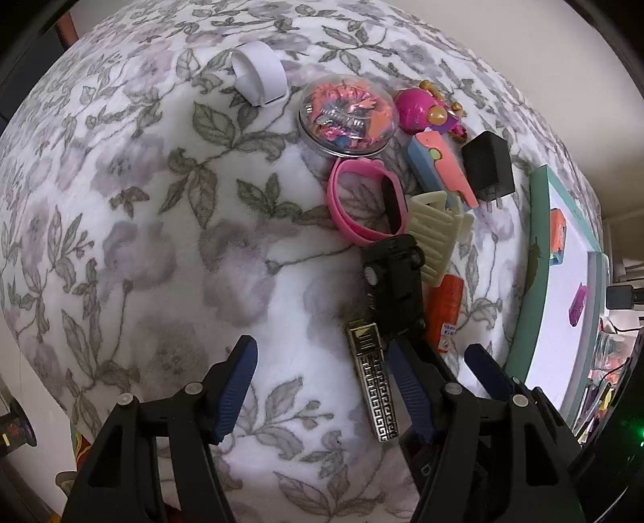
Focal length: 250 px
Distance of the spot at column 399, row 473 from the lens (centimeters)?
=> approx. 14.3 cm
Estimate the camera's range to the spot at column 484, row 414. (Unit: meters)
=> approx. 0.063 m
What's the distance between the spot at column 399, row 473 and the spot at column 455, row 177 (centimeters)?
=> approx. 23.2 cm
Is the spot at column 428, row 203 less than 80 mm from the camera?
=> no
